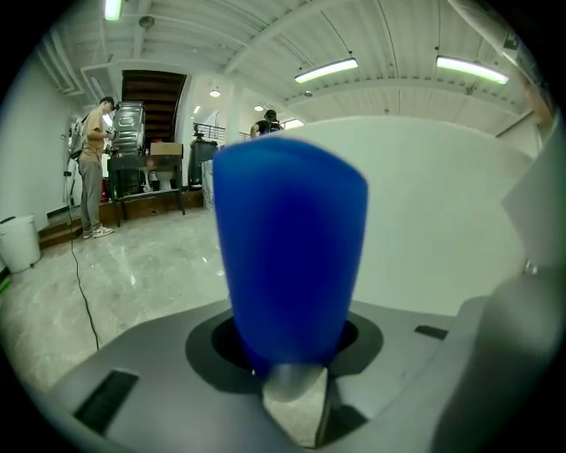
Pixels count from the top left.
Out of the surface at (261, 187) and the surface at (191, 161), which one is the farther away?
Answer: The surface at (191, 161).
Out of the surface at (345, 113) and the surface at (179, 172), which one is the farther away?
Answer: The surface at (345, 113).
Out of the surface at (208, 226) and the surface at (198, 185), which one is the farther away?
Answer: The surface at (198, 185).
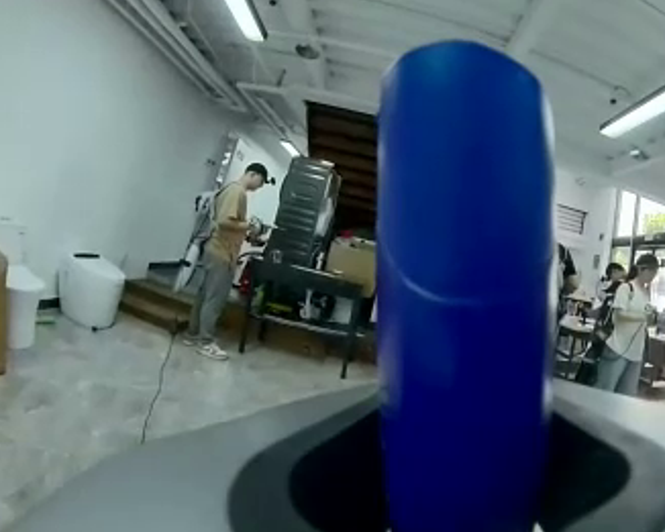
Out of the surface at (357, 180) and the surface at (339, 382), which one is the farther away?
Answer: The surface at (357, 180).
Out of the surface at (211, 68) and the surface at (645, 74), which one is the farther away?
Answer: The surface at (211, 68).
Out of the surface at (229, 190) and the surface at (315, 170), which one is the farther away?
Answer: The surface at (315, 170).
